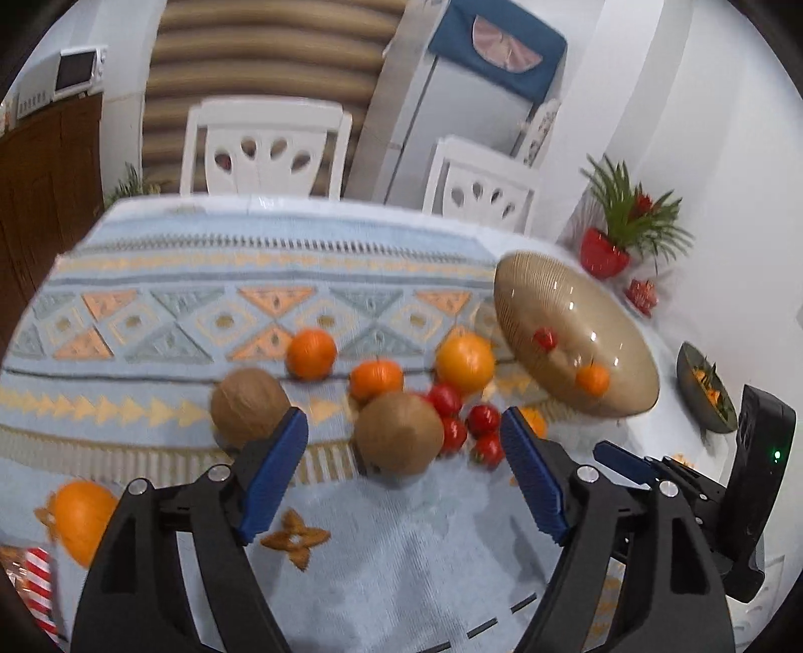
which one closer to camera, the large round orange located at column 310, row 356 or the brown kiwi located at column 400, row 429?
The brown kiwi
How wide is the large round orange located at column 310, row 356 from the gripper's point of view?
Roughly 3.8 centimeters
